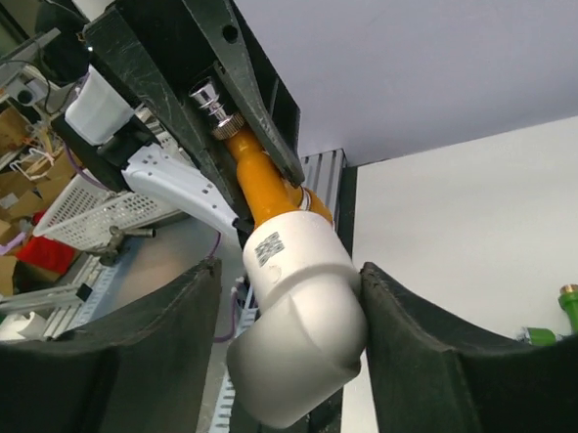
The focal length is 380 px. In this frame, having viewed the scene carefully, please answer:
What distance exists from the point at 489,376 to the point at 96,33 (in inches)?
8.39

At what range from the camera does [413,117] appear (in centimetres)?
68.4

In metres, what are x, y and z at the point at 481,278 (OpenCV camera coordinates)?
(0.227, 0.073, 0.444)

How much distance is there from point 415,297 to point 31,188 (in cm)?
357.5

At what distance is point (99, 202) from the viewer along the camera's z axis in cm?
100.7

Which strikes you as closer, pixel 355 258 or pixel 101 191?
pixel 355 258

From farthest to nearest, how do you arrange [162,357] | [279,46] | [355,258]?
[279,46] > [355,258] > [162,357]

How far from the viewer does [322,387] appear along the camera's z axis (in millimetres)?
113

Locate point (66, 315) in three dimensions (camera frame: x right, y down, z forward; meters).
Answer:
(-0.434, 0.192, 0.743)

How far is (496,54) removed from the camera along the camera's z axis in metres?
0.58

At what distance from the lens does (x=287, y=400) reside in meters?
0.11

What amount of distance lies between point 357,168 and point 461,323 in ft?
2.06

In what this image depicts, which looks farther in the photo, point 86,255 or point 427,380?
point 86,255

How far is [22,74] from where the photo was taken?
728 millimetres

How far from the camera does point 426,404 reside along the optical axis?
7.0 cm

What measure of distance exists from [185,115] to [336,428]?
1.178 feet

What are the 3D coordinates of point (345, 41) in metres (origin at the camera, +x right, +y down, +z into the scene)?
(0.091, -0.280, 0.611)

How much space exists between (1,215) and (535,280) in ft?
11.26

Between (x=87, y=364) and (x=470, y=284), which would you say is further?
(x=470, y=284)

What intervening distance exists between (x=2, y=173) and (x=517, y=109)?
3822 mm

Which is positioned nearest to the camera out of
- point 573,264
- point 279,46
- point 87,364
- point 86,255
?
point 87,364

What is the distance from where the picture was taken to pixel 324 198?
667 mm

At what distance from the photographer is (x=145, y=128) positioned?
21.33 inches
